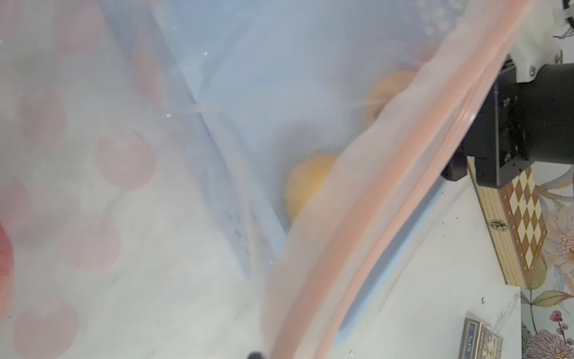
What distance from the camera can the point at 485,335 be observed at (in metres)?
0.51

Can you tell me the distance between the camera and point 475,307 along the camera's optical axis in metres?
0.53

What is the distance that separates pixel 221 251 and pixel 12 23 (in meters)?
0.17

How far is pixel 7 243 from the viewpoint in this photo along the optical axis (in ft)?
0.57

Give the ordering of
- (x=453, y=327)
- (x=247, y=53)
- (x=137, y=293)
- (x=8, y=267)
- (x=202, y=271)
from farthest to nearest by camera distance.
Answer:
(x=453, y=327) > (x=247, y=53) > (x=202, y=271) > (x=137, y=293) > (x=8, y=267)

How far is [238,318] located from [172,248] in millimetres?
74

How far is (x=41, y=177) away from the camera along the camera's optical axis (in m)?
0.18

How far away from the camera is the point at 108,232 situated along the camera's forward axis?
206mm

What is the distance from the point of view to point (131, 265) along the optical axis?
21.5 centimetres

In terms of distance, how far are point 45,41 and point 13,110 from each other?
0.04 meters

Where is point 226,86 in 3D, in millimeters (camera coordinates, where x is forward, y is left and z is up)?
(258, 44, 62)

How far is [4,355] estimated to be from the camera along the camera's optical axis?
17.5 cm

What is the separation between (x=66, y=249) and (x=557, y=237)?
2.500ft

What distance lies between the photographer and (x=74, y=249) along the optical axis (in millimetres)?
194

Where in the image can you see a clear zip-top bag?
[146,78]

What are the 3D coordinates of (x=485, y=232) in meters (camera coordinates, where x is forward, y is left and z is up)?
(0.557, -0.289, -0.072)

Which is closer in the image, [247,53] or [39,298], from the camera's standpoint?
[39,298]

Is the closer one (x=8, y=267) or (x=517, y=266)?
(x=8, y=267)
